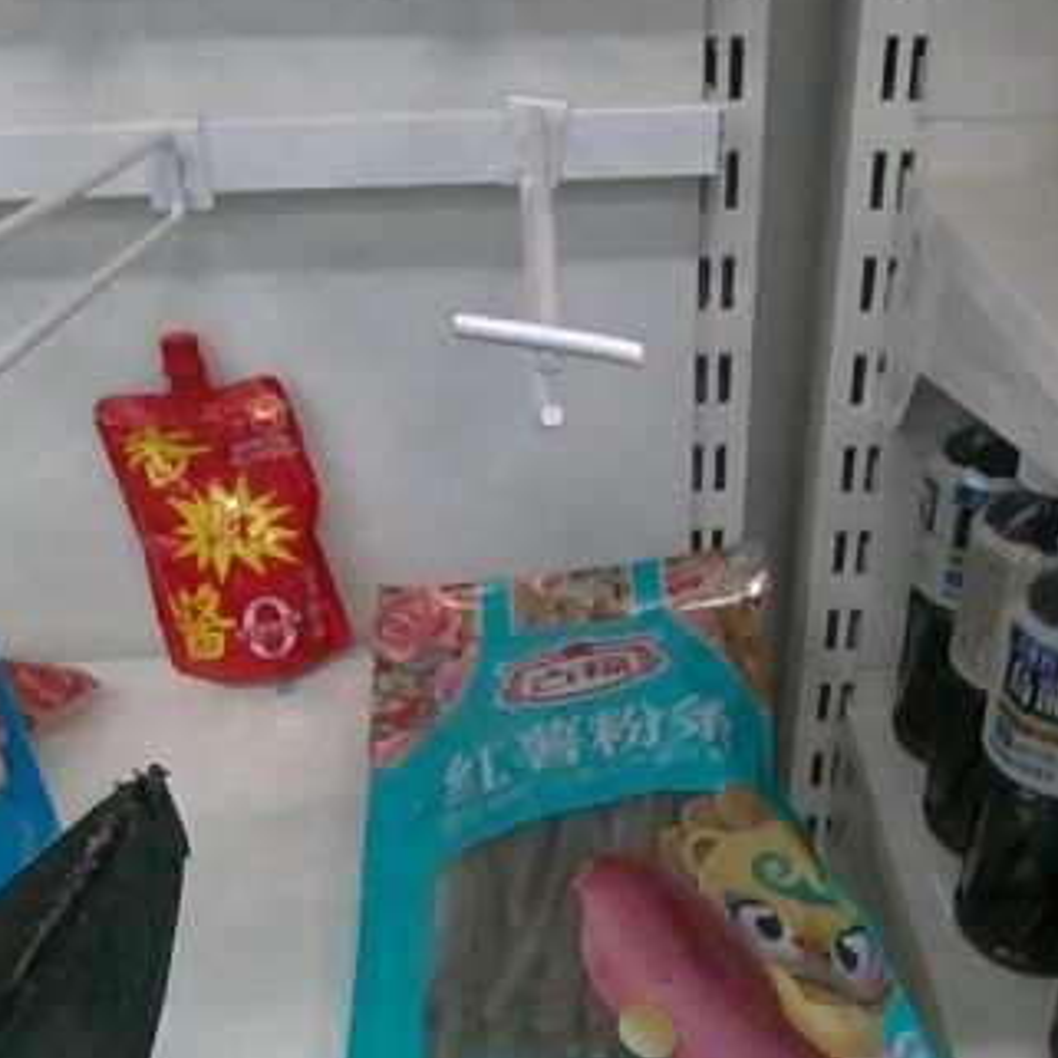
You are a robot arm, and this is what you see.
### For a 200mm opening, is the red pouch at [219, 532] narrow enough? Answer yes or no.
Yes.

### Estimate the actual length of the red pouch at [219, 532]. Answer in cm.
From one end to the other, the red pouch at [219, 532] is roughly 17.6cm.

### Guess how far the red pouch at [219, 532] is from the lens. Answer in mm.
From the lens, the red pouch at [219, 532] is about 639mm away.

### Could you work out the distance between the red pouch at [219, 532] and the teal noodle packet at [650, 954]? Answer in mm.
The 3D distance between the red pouch at [219, 532] and the teal noodle packet at [650, 954] comes to 311mm.

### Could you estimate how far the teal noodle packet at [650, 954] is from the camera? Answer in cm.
The teal noodle packet at [650, 954] sits 44.7cm from the camera.

